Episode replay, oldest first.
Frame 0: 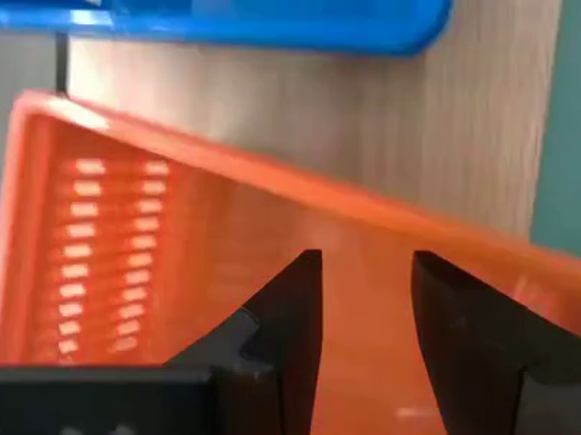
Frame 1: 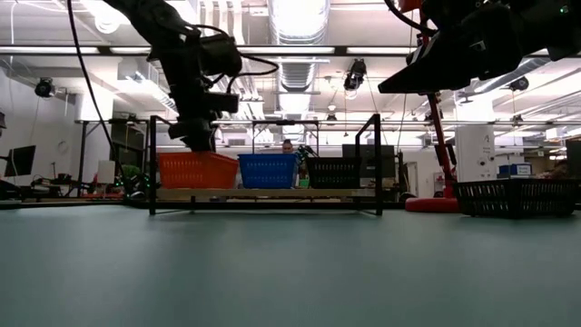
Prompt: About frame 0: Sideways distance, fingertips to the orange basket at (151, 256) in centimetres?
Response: Approximately 7.7 cm to the left.

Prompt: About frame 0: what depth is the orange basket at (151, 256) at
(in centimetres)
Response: Around 17.5 cm.

